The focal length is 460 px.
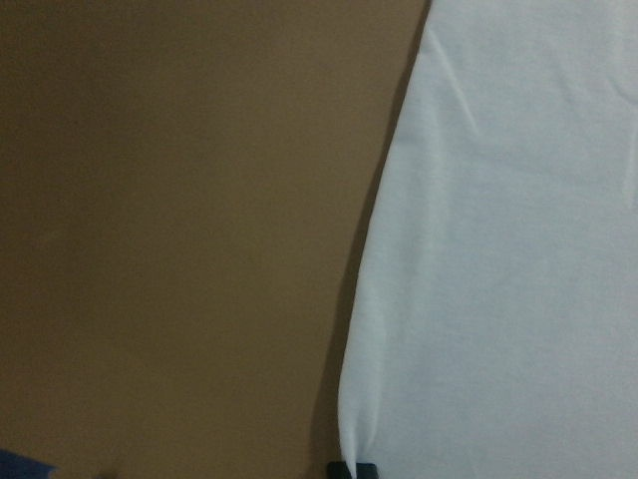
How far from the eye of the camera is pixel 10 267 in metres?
0.157

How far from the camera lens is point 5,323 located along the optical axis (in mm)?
157

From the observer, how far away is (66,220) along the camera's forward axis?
6.20 inches

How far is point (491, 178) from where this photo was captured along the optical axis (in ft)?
0.528

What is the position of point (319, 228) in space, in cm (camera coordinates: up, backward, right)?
(0.5, -15.9, 0.0)

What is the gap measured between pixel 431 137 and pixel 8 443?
0.177m

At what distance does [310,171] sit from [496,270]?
7.3 cm

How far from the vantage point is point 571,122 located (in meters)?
0.162

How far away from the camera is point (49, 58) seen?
158 mm

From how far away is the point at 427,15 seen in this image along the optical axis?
6.37 inches

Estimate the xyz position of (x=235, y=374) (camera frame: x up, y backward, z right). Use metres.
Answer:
(-0.045, -0.157, -0.028)

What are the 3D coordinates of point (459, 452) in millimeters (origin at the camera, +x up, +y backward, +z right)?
(-72, -160, 48)

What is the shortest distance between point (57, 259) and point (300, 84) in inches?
4.03

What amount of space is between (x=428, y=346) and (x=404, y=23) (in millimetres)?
112

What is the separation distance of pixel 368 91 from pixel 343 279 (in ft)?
0.216

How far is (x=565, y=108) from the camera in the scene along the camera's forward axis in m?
0.162

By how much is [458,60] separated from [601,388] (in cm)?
12.5

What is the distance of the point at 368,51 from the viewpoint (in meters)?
0.161
